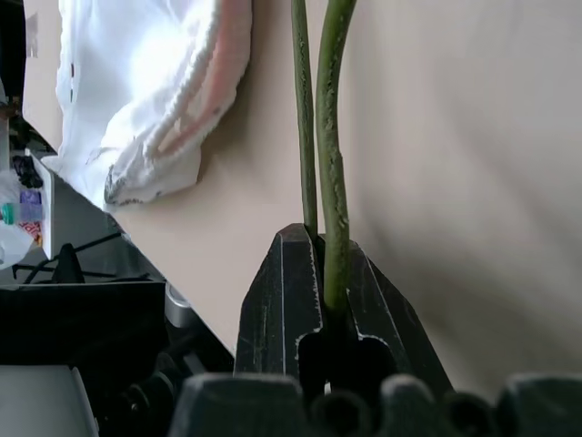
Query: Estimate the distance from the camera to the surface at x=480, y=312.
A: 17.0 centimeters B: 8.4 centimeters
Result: B: 8.4 centimeters
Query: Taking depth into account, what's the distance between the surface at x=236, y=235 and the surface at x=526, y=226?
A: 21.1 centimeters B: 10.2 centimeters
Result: B: 10.2 centimeters
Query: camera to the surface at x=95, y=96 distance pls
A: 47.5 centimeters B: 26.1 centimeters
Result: B: 26.1 centimeters
